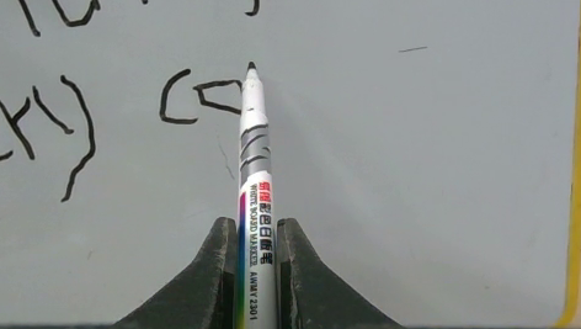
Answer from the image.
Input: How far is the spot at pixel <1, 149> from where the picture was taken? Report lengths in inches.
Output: About 9.3 inches.
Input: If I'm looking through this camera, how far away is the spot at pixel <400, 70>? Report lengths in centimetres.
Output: Close to 22.4 centimetres.
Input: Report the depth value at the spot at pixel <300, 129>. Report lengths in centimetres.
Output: 23.4 centimetres or so.
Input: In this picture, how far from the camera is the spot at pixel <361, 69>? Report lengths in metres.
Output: It's about 0.224 metres away.
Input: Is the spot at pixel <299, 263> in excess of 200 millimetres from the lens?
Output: No.
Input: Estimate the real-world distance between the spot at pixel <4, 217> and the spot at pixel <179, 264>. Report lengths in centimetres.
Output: My estimate is 8.8 centimetres.
